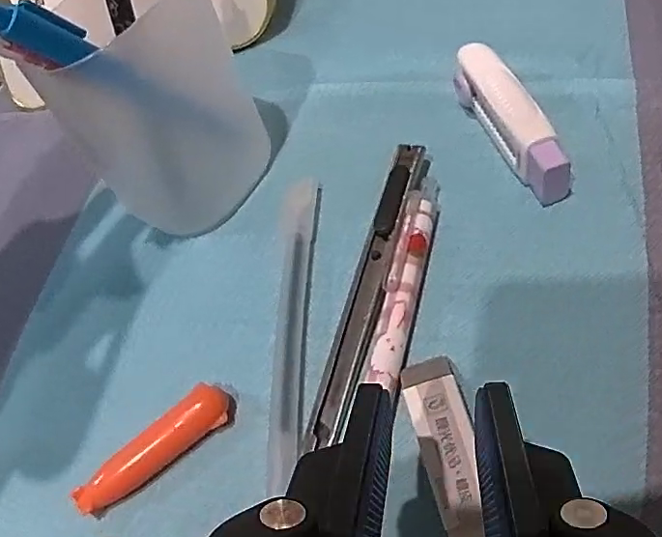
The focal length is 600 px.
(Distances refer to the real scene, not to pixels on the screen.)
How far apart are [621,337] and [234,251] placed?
0.480ft

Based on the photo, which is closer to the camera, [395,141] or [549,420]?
[549,420]

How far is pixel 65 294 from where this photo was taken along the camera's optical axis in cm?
24.9

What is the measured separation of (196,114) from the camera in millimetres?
208

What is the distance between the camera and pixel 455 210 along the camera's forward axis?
0.214m

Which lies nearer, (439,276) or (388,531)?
(388,531)

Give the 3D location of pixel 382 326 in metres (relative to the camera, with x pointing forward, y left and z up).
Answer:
(0.190, -0.016, -0.019)

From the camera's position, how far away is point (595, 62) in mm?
237

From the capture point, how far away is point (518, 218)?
8.04 inches

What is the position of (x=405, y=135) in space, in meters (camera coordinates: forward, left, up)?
(0.242, -0.030, 0.055)

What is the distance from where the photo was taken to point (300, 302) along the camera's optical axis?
21.1cm

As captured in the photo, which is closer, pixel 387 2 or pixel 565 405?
pixel 565 405

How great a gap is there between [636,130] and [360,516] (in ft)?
0.640

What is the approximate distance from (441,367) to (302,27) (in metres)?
0.215

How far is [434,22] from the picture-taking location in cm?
28.1

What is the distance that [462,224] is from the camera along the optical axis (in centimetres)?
20.9

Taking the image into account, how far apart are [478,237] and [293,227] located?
0.236ft

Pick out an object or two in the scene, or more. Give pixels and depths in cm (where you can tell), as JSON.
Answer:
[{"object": "blue pen", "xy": [30, 32], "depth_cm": 15.2}, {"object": "white-and-lilac correction tape", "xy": [513, 124], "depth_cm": 20.0}, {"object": "white eraser", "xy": [446, 458], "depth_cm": 16.0}, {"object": "patterned pink pen", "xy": [407, 293], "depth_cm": 19.3}, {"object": "translucent cup", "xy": [160, 128], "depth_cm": 20.0}, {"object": "clear pen", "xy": [291, 303]}]
